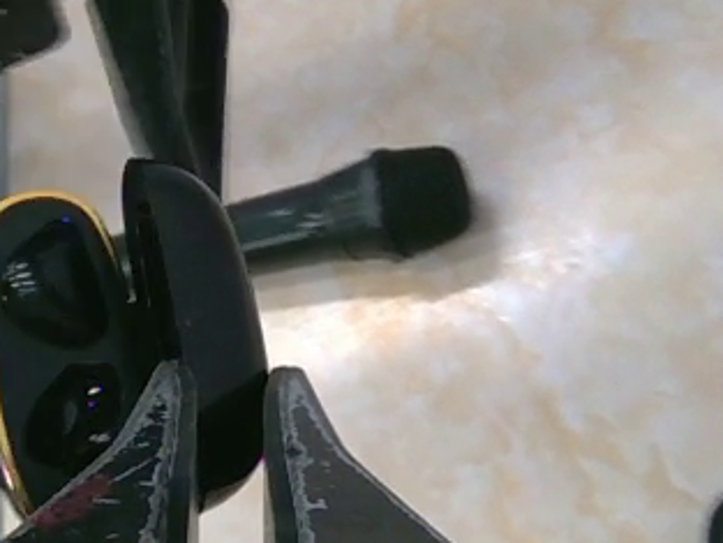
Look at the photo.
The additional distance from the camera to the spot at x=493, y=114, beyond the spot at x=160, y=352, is 31.7 centimetres.
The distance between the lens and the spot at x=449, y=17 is 49.3 centimetres.
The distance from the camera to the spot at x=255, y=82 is 52.4 centimetres.
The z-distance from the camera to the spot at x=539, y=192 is 44.1 centimetres.
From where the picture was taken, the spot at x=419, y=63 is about 48.9 centimetres away.
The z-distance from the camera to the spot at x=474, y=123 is 46.6 centimetres.
